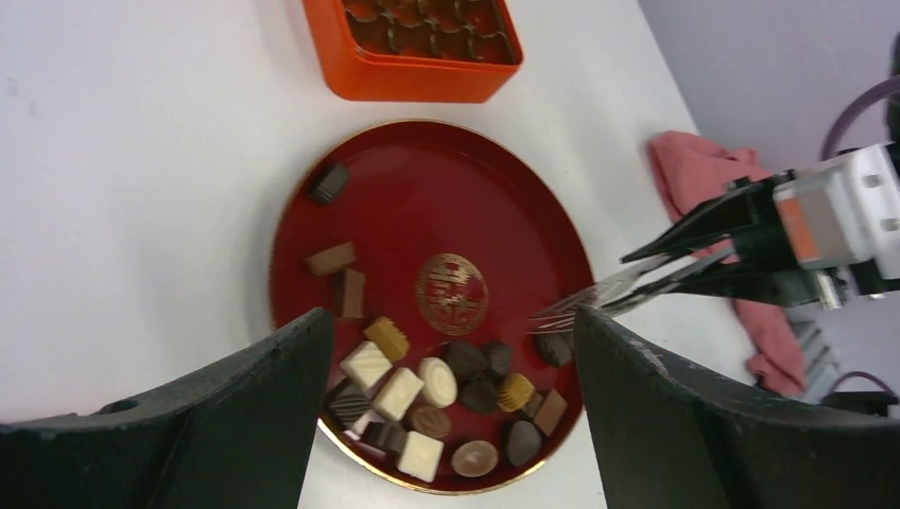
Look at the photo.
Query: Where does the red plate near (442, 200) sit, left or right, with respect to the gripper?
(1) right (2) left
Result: (2)
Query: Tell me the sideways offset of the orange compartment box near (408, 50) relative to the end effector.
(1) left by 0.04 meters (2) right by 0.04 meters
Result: (1)
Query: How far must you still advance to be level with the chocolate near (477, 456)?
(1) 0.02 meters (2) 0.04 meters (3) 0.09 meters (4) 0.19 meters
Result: (1)
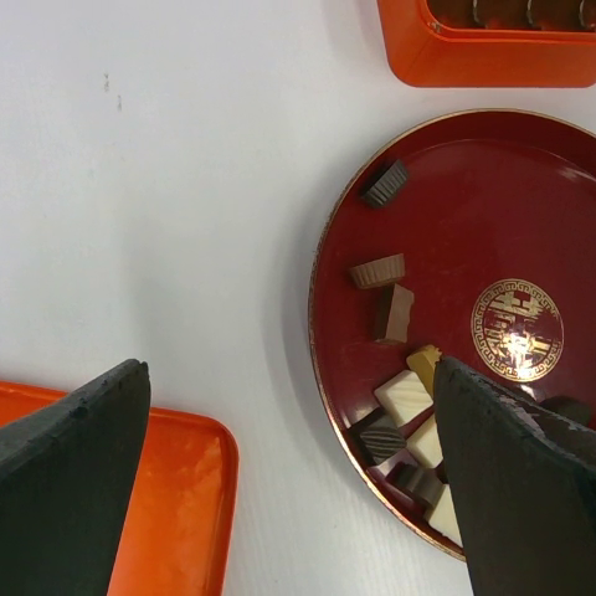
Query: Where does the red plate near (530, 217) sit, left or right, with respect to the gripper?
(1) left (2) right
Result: (2)
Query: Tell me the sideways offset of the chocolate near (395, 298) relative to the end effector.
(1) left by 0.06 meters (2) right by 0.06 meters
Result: (2)
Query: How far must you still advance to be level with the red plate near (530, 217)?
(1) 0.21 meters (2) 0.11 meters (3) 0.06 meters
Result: (1)
